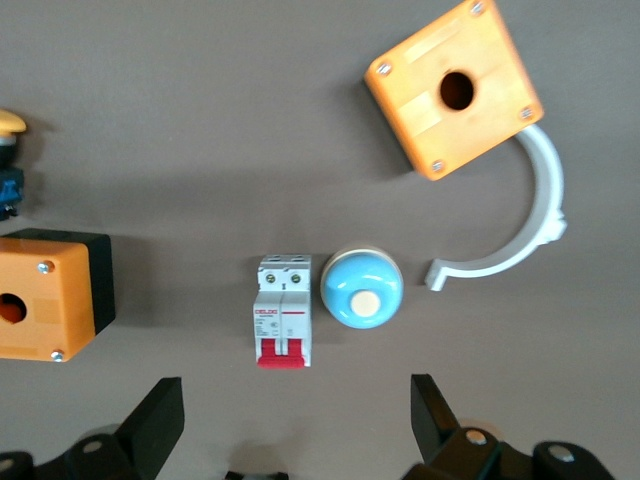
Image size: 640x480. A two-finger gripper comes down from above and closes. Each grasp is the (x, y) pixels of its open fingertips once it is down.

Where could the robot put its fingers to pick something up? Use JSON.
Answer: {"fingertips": [[328, 242], [383, 329]]}

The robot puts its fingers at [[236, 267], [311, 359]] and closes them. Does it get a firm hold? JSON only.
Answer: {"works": true}

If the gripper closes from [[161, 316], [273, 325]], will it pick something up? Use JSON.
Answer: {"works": false, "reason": "finger_hits_object"}

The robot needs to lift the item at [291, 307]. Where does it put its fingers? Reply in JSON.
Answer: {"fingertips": [[245, 308], [325, 307]]}

